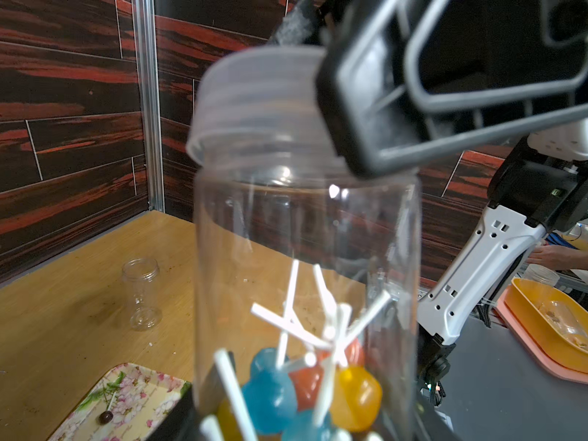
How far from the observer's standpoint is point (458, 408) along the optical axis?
1.406ft

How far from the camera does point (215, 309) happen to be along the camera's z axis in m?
0.07

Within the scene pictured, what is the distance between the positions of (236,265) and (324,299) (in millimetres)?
26

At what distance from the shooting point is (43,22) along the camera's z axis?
1.479ft

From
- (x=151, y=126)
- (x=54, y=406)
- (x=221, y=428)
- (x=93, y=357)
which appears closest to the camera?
(x=221, y=428)

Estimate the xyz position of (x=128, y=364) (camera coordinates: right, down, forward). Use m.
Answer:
(-0.255, 0.208, 0.380)

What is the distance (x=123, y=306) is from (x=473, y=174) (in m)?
0.78

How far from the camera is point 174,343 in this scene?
1.418 ft

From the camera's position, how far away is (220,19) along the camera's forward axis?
1.899 feet

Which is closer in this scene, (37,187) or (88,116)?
(37,187)

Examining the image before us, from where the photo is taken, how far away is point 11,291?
45.2 centimetres

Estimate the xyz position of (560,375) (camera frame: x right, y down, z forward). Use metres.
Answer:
(0.568, 0.309, 0.515)

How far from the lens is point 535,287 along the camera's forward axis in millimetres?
651

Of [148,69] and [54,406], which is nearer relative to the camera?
[54,406]

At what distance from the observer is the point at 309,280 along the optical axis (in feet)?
0.22

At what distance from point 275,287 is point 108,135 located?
743 mm

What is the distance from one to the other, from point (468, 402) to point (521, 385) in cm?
15.4

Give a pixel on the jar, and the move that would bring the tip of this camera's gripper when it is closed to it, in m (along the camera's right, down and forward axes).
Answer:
(309, 236), offset (0.003, -0.048, -0.030)
